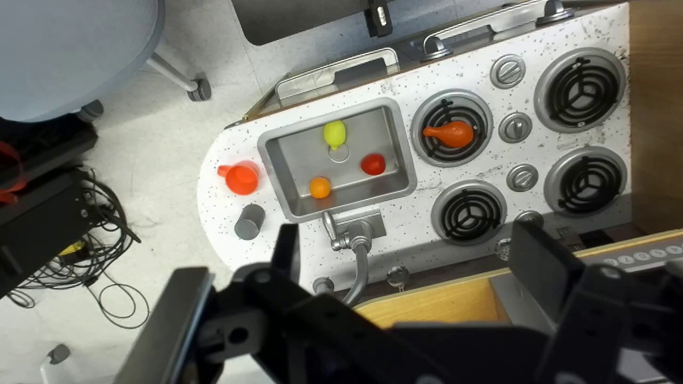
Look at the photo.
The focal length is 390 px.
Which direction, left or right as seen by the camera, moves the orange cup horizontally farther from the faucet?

left

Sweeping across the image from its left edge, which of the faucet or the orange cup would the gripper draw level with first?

the orange cup

